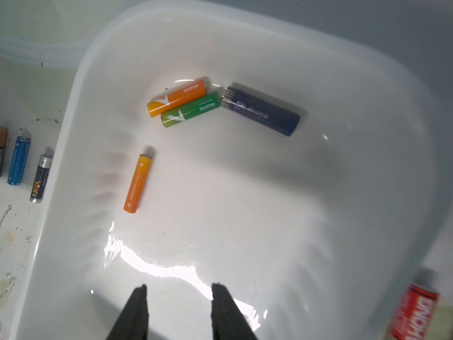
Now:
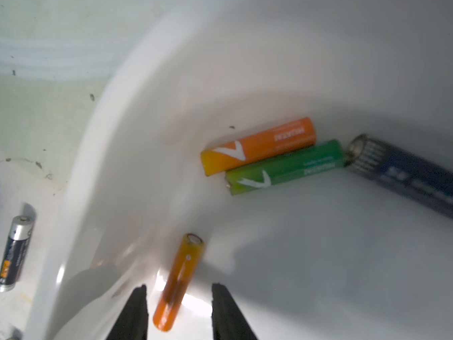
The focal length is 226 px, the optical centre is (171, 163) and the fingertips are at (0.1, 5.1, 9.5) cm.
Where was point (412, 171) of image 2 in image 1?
[247, 102]
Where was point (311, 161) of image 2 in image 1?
[202, 102]
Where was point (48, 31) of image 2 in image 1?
[62, 38]
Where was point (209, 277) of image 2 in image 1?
[155, 176]
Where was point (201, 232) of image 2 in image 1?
[149, 153]
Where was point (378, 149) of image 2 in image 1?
[231, 92]
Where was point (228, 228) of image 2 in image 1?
[164, 147]
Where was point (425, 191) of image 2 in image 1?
[254, 113]
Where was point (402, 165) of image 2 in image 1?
[242, 99]
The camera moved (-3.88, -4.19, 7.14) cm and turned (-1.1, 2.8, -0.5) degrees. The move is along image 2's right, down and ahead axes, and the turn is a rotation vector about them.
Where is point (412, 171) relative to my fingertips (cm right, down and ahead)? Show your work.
In image 1: (247, 102)
Lens distortion: small
With the camera's turn undone = (247, 102) rotated by (1.1, -2.8, 0.5) degrees = (236, 99)
Shift in x = 236 - 412 = -176 px
Pixels from centre = 236 - 171 = 65 px
Depth = (focal length · move right - pixels from centre · move ahead) / shift = (226 · (-3.88) - 65 · 7.14) / (-176) = (-876.88 - 464.1) / (-176) = -1340.98 / (-176) = 7.6 cm
Right of the camera = (x - centre x) · depth / focal length = (412 - 171) · 7.6 / 226 = 8.1 cm
Down from the camera = (y - centre y) · depth / focal length = (171 - 163) · 7.6 / 226 = 0.3 cm
Offset = (right, down, depth) - fingertips = (8.1, 0.3, 7.6) - (0.1, 5.1, 9.5) = (8.0, -4.8, -1.9) cm
Between the fingers? no
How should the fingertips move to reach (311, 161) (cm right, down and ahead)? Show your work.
In image 1: (202, 102)
Lens distortion: small
With the camera's turn undone = (202, 102) rotated by (1.1, -2.8, 0.5) degrees = (191, 98)
Shift in x = 191 - 311 = -120 px
Pixels from centre = 191 - 171 = 20 px
Depth = (focal length · move right - pixels from centre · move ahead) / shift = (226 · (-3.88) - 20 · 7.14) / (-120) = (-876.88 - 142.8) / (-120) = -1019.68 / (-120) = 8.5 cm
Right of the camera = (x - centre x) · depth / focal length = (311 - 171) · 8.5 / 226 = 5.3 cm
Down from the camera = (y - centre y) · depth / focal length = (161 - 163) · 8.5 / 226 = -0.1 cm
Offset = (right, down, depth) - fingertips = (5.3, -0.1, 8.5) - (0.1, 5.1, 9.5) = (5.2, -5.2, -1.0) cm
Between the fingers? no
